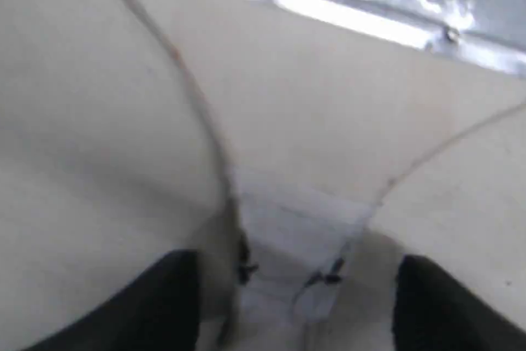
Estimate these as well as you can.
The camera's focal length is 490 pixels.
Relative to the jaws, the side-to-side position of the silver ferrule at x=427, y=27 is 3 cm right.
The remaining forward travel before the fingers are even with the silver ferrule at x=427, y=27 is 2 cm.
